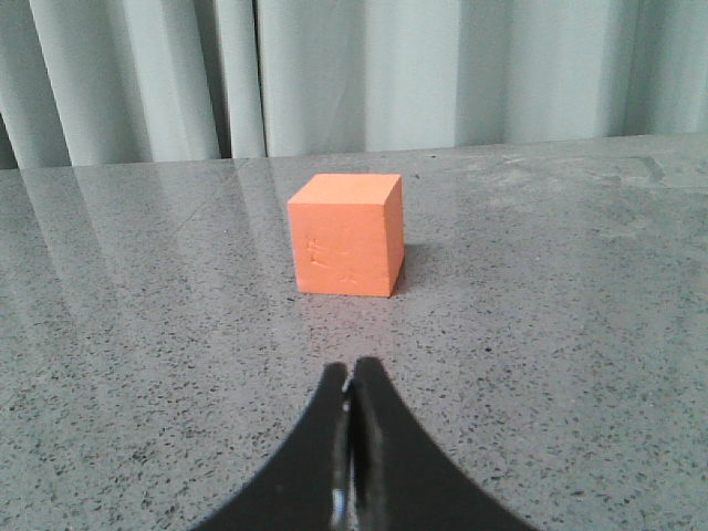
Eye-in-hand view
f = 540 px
### Tell me the distance between the camera and point (565, 210).
43.8 centimetres

### Any idea how far point (123, 440) is from point (35, 81)?
61.5 centimetres

### What is the depth value of point (35, 81)?
68.8 centimetres

### Distance of point (271, 108) from the lens?
64.9 centimetres

### Estimate the camera's range to point (444, 92).
61.9 centimetres

### the depth at point (214, 230)?
45.9 centimetres

